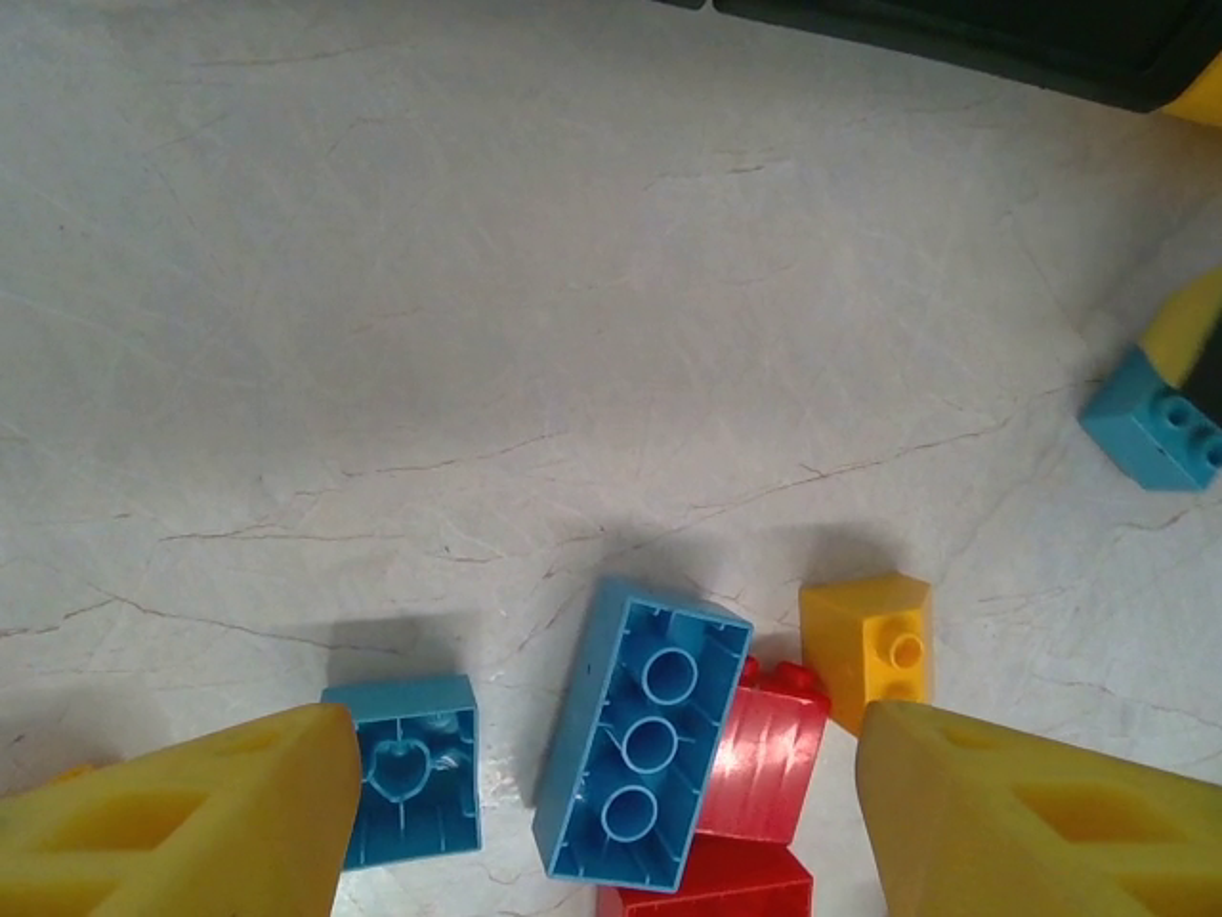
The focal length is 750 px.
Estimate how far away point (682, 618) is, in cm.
17.2
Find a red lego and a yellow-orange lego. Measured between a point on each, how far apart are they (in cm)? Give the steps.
Red lego: at (778, 715), depth ~ 18.1 cm
Yellow-orange lego: at (867, 639), depth ~ 17.2 cm
Gap in the image plane ~ 2.8 cm
Depth gap = 18.1 - 17.2 = 0.9 cm
Total distance = sqrt(gap in the image plane**2 + depth gap**2) = sqrt(2.8**2 + 0.9**2) = 2.9 cm
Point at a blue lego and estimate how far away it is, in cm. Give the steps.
Pixel: (659, 658)
Opposite edges: (595, 881), (678, 597)
Size in pixels = sqrt((678 - 595)**2 + (881 - 597)**2) = 296 px
True size ~ 6.5 cm
Distance = focal length * true size / size in pixels = 750 * 6.5 / 296 = 16.5 cm
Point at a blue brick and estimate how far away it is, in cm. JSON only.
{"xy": [1152, 430], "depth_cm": 20.2}
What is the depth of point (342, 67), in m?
0.159
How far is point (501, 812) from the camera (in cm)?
18.1
